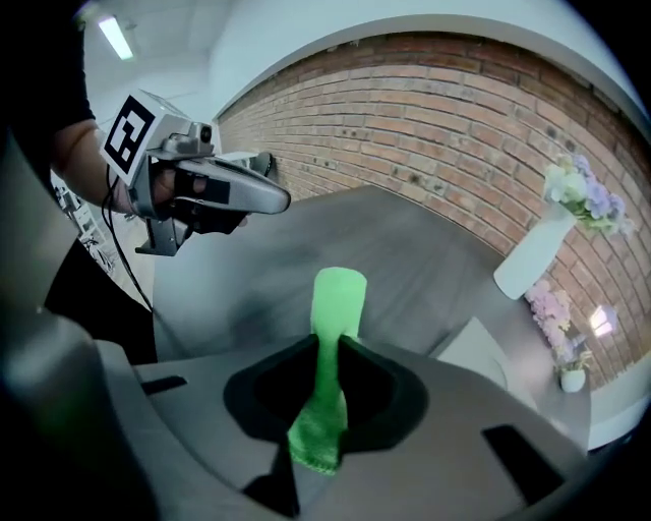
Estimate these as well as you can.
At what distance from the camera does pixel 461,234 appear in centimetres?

40.6 centimeters

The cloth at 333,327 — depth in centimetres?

11.3 centimeters

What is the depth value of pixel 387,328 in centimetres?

18.8 centimeters

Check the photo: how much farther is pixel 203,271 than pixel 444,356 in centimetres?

7.3 centimeters

